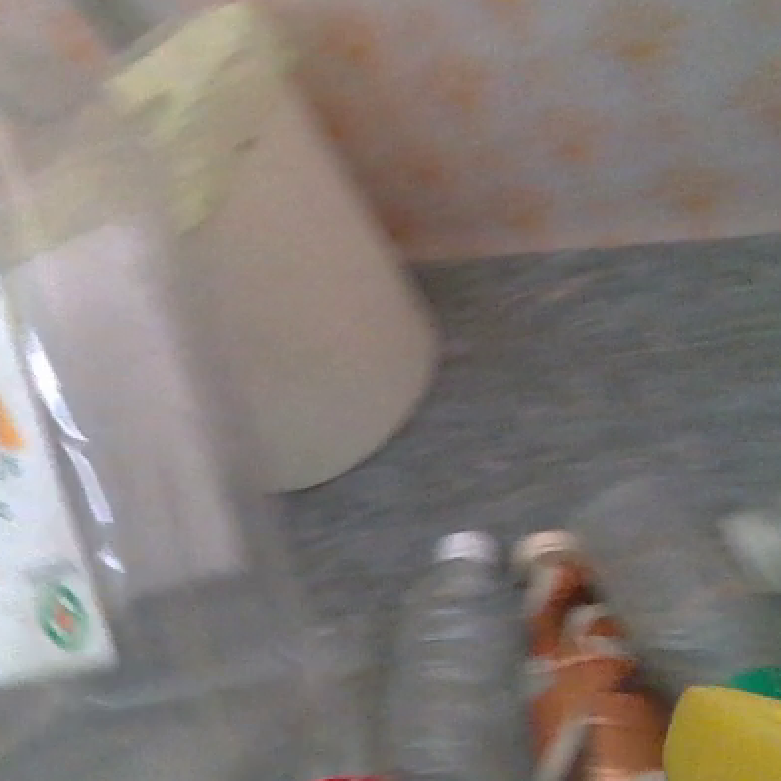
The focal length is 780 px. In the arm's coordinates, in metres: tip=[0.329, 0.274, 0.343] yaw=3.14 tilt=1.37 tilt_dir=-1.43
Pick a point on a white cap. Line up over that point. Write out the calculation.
White cap: pixel (466, 546)
Spot straight below the gripper: below the image
Offset right in the image: about -0.062 m
Offset up in the image: about 0.264 m
Image right, in the arm's axes = (cos(yaw), sin(yaw)) = (cos(3.14), sin(3.14)) = (-1.000, 0.002)
Image up, in the arm's axes = (-sin(yaw), cos(yaw)) = (-0.002, -1.000)
Move = offset right * image right + offset up * image up = -0.062 * (-1.000, 0.002) + 0.264 * (-0.002, -1.000) = (0.061, -0.264) m
New position = tip + move = (0.329, 0.274) + (0.061, -0.264) = (0.390, 0.010) m
Length of the move = sqrt(0.061^2 + (-0.264)^2) = 0.271 m
Lined up before the move (within 0.02 m)? 0.271 >= 0.02, so no
